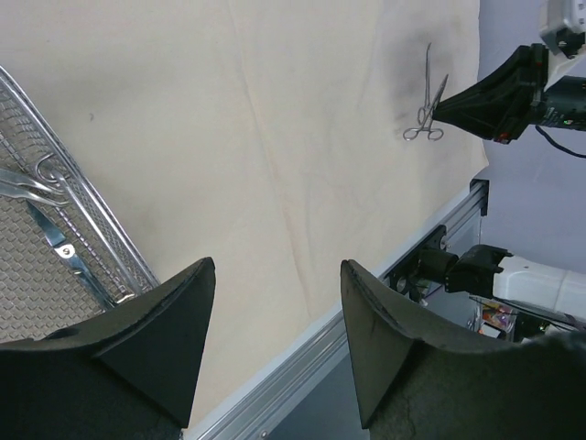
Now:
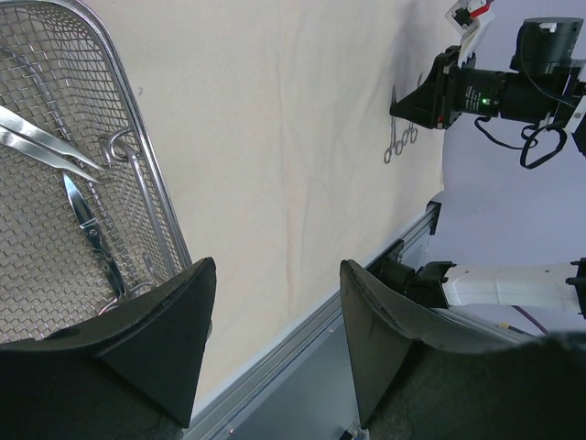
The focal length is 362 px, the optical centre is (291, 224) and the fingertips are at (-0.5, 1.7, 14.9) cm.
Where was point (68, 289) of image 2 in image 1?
[54, 305]
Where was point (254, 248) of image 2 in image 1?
[250, 251]
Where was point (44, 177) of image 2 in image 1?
[10, 208]
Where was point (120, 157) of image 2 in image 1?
[50, 180]
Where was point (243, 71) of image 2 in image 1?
[199, 80]
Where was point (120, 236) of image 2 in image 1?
[98, 253]
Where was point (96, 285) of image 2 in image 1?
[81, 299]
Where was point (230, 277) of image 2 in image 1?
[227, 282]
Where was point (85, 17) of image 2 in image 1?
out of view
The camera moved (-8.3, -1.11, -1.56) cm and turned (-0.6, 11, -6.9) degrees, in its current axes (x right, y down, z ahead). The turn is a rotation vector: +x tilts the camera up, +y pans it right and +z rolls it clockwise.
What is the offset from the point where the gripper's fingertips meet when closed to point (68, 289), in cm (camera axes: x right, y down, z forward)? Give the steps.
In image 1: (54, 305)
Lens distortion: small
Corrected for the turn = (54, 305) rotated by (0.6, -11, 6.9) degrees = (-70, 276)
Parallax in x = -70 − 68 = -138 px
Pixels from centre = -70 − 291 = -361 px
Depth = (focal length × move right − pixels from centre × move ahead) ÷ parallax = (362 × (-8.3) − (-361) × (-1.56)) ÷ (-138) = (-3004.6 − 563.16) ÷ (-138) = -3567.76 ÷ (-138) = 25.9 cm
Right of the camera ≈ -16.2 cm
Down from the camera ≈ 4.7 cm
From the fingertips = (right, down, depth) − fingertips = (-16.2, 4.7, 25.9) − (-0.5, 1.7, 14.9) = (-15.7, 3.0, 11.0) cm
Between the fingers? no
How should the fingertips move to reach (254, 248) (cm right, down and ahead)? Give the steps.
In image 1: (250, 251)
Lens distortion: small
Corrected for the turn = (250, 251) rotated by (0.6, -11, 6.9) degrees = (174, 239)
Parallax in x = 174 − 254 = -80 px
Pixels from centre = 174 − 291 = -117 px
Depth = (focal length × move right − pixels from centre × move ahead) ÷ parallax = (362 × (-8.3) − (-117) × (-1.56)) ÷ (-80) = (-3004.6 − 182.52) ÷ (-80) = -3187.12 ÷ (-80) = 39.8 cm
Right of the camera = (x − centre x) × depth ÷ focal length = (254 − 291) × 39.8 ÷ 362 = -4.1 cm
Down from the camera = (y − centre y) × depth ÷ focal length = (248 − 224) × 39.8 ÷ 362 = 2.6 cm
From the fingertips = (right, down, depth) − fingertips = (-4.1, 2.6, 39.8) − (-0.5, 1.7, 14.9) = (-3.6, 0.9, 24.9) cm
Between the fingers? no
